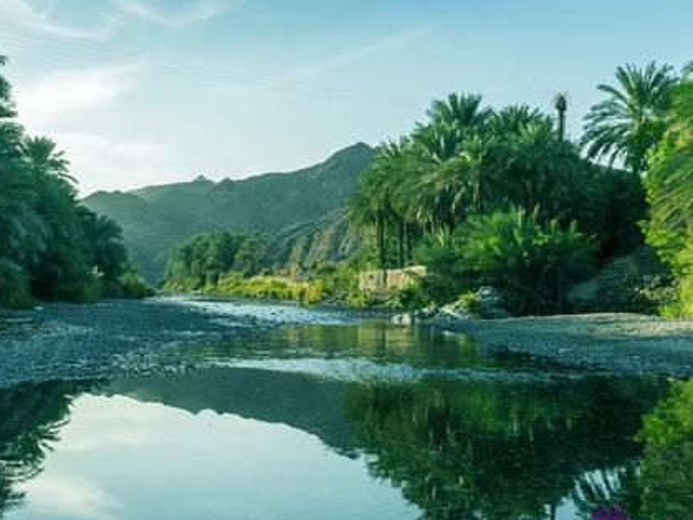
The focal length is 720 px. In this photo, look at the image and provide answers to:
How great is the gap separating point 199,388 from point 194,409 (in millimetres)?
1560

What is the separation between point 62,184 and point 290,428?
3344 cm

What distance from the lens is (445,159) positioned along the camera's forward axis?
41666mm

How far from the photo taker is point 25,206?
22.6 metres

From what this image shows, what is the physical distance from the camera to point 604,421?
26.4 ft

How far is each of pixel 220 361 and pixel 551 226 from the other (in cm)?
2192

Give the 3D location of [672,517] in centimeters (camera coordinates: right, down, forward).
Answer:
(212, 167, 477)

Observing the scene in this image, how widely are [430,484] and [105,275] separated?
49073 millimetres

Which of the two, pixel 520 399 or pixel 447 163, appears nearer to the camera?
pixel 520 399

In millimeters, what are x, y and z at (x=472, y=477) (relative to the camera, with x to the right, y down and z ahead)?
(1003, 1739, 5812)

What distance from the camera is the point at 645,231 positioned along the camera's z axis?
91.4ft

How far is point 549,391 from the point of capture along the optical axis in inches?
401

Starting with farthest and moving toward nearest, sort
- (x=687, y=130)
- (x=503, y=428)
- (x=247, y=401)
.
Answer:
(x=687, y=130) > (x=247, y=401) > (x=503, y=428)

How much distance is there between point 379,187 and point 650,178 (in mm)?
24027

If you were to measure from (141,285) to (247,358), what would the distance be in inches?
1753

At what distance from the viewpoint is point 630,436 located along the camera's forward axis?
7296 mm

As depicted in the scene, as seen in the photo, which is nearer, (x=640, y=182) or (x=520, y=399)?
(x=520, y=399)

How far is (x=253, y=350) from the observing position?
52.3 feet

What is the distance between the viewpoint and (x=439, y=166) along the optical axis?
129 feet

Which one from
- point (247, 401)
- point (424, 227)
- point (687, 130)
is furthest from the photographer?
point (424, 227)

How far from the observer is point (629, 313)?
25436mm

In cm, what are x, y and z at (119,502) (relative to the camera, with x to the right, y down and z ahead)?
(-161, 172, 508)
